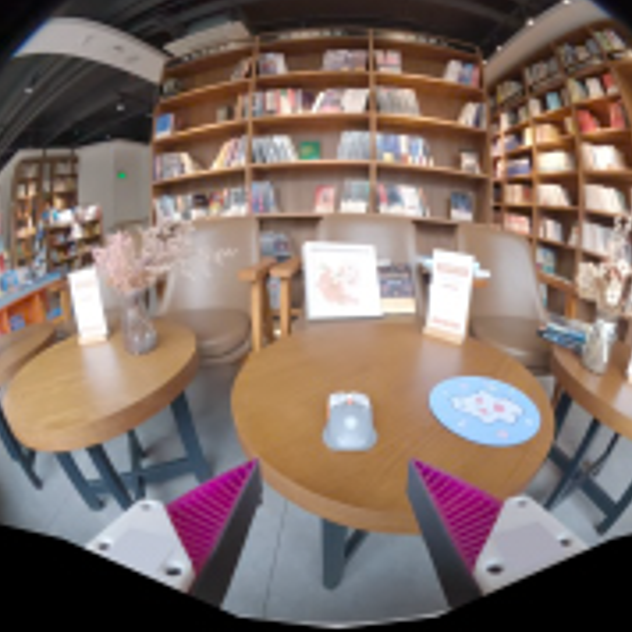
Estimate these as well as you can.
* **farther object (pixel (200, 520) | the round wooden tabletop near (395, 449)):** the round wooden tabletop near (395, 449)
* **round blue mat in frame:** yes
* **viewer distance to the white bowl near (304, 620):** no white bowl in view
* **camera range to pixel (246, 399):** 49.5 cm
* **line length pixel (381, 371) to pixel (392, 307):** 65.6 cm
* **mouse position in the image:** (349, 420)
